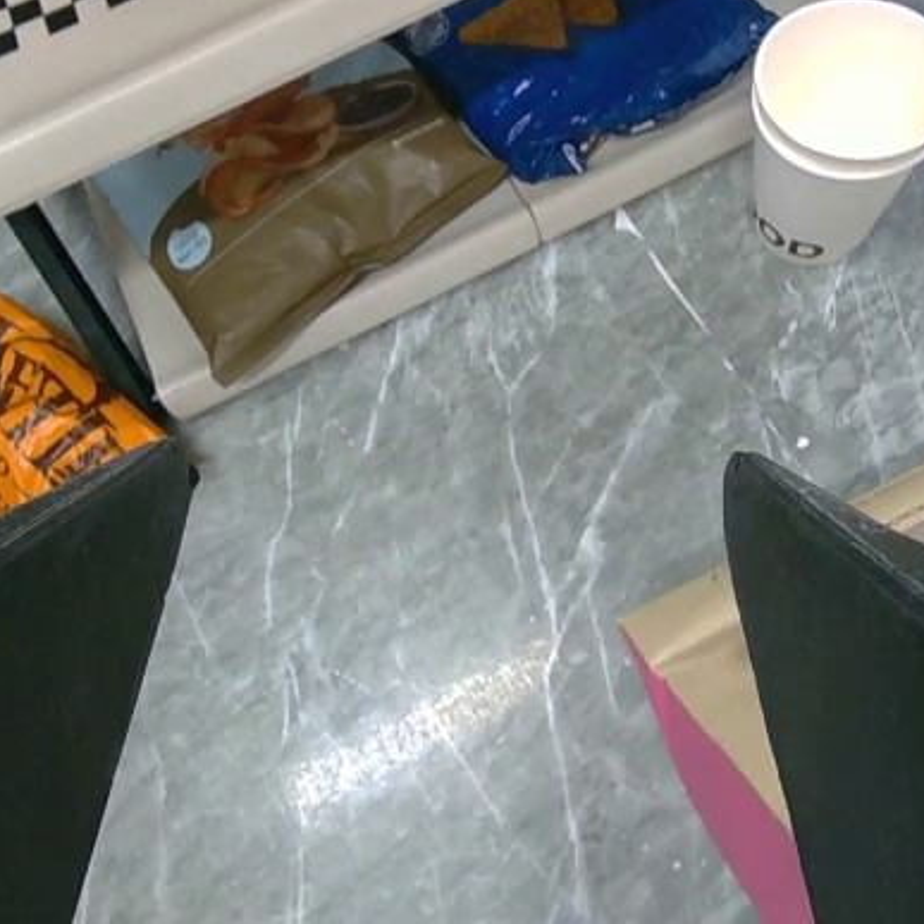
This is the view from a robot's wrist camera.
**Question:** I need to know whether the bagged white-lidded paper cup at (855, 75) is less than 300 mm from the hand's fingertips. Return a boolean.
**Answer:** false

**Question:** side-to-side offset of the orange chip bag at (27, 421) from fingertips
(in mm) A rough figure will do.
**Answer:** From here, 235 mm left.

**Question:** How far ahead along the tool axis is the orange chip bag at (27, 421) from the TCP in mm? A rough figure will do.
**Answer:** That'd be 196 mm.

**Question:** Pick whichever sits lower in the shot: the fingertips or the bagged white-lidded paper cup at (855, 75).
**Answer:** In the shot, the fingertips appear lower than the bagged white-lidded paper cup at (855, 75).

